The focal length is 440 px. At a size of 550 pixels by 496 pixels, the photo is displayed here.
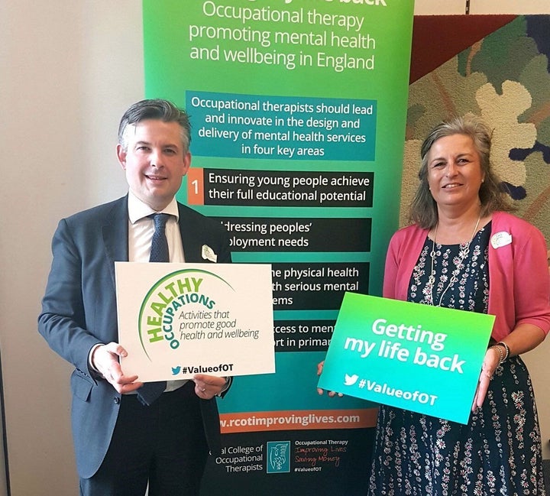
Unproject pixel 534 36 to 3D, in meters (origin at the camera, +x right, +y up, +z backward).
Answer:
(1.21, 0.99, -2.07)

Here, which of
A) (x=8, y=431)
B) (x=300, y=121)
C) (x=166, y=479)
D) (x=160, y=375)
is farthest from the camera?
(x=8, y=431)

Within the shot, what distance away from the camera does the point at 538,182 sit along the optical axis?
2180 millimetres

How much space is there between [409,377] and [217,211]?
96 cm

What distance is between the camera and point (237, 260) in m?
1.85

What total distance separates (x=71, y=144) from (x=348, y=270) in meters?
1.38

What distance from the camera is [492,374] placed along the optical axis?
1416 millimetres

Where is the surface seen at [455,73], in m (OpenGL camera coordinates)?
(0.85, 0.82, -2.10)

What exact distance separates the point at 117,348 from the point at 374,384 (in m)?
0.86

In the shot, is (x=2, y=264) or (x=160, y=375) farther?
(x=2, y=264)

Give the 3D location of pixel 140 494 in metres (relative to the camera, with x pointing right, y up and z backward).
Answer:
(-0.45, -0.81, -1.47)

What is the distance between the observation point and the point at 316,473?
203 centimetres

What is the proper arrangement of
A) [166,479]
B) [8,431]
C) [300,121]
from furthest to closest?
[8,431] → [300,121] → [166,479]

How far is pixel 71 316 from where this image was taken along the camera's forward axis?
133 centimetres

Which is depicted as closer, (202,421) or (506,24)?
(202,421)

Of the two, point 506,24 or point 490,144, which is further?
point 506,24

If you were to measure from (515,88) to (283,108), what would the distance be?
46.3 inches

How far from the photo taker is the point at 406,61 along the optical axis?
1804 mm

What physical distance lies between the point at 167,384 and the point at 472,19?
6.72 ft

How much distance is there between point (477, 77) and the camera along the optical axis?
2.10 m

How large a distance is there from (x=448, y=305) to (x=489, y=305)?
0.13 m

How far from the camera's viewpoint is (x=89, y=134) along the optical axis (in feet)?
6.68

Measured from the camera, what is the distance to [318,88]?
1.77m
